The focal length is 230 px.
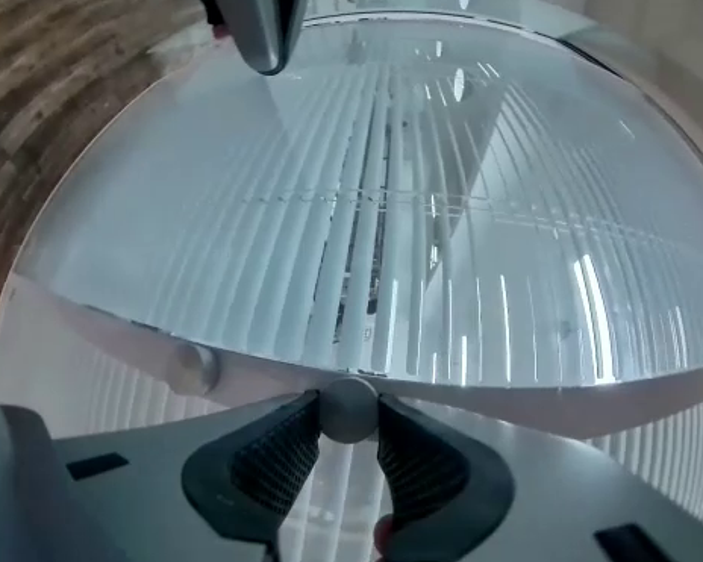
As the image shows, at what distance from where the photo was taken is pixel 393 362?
13.1 cm

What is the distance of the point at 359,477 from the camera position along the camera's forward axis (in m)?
0.099

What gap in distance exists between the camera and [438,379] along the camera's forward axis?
0.125m

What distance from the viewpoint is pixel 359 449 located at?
0.344 feet

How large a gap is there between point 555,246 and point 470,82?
0.348 metres

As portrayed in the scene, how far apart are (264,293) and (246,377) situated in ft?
0.201

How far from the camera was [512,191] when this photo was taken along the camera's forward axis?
18.7cm

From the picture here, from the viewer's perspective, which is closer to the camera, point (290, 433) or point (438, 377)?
point (290, 433)

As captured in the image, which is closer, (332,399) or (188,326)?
(332,399)

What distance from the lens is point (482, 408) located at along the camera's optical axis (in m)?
0.101

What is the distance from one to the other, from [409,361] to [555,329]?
4.34 inches

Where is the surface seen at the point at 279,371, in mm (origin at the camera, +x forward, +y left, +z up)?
(120, 40, -51)

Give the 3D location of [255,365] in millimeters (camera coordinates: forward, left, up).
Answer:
(122, 55, -49)

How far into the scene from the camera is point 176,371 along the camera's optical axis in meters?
0.120

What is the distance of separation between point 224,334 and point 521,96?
0.511 meters

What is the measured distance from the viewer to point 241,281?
6.42 inches

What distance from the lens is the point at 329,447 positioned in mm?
112

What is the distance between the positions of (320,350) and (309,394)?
3.5cm

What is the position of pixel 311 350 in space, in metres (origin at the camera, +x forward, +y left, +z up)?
(0.138, 0.025, -0.044)

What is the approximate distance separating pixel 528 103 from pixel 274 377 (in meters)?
0.479
